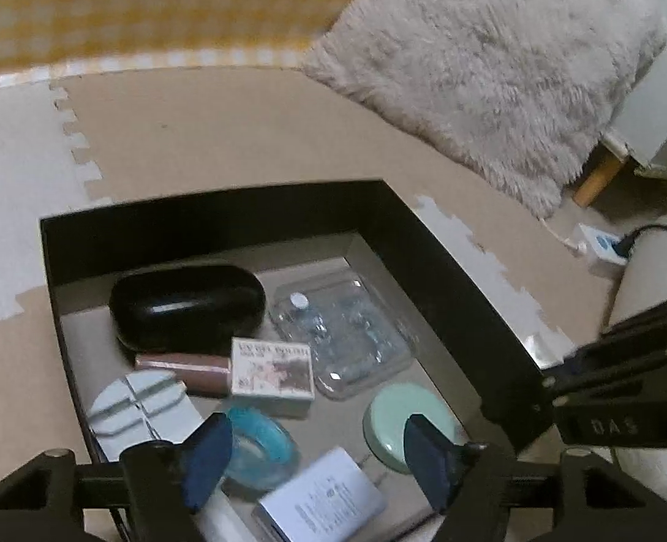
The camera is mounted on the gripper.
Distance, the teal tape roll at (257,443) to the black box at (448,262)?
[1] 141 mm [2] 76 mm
[1]
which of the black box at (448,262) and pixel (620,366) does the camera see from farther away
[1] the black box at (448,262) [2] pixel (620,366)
[1]
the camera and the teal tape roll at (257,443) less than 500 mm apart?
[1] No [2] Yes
[2]
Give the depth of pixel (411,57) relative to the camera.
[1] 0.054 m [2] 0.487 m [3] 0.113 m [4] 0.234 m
[2]
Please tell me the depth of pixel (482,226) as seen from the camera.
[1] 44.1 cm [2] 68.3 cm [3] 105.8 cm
[1]
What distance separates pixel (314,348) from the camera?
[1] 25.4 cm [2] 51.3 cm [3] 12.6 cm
[1]
